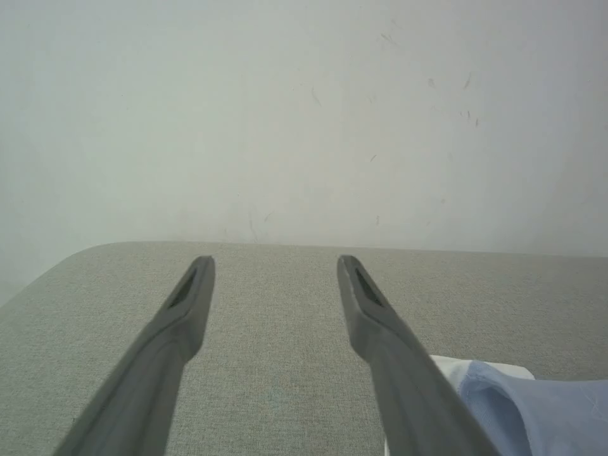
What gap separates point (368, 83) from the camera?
1.757 ft

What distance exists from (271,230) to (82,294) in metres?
0.374

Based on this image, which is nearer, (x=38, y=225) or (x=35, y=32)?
(x=35, y=32)

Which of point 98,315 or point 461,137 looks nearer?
point 98,315

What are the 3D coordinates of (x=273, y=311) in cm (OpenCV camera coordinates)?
(-3.3, 8.9, 33.3)

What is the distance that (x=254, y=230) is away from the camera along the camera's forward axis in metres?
0.673

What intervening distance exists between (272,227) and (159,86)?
342 mm

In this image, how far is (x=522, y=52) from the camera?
0.514m

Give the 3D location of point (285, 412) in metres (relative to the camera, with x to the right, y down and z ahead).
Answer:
(-0.014, 0.137, 0.233)

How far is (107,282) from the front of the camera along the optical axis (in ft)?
1.291

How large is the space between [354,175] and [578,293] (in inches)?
14.84

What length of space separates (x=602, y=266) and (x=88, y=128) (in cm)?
85.6

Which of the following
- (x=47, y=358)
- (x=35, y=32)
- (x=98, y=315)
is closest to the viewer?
(x=47, y=358)

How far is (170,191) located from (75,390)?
0.443 meters

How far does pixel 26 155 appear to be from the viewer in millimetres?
578

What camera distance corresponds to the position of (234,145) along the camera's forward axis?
0.583 meters

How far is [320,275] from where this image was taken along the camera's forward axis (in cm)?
40.3

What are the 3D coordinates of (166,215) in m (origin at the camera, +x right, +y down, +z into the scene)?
(-0.295, -0.026, 0.654)

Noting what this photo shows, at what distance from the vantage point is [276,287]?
1.239 ft

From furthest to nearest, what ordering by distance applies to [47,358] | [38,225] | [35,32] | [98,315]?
[38,225] → [35,32] → [98,315] → [47,358]

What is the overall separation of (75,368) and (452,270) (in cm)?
42.6

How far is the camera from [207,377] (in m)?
0.257

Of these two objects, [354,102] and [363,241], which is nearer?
[354,102]
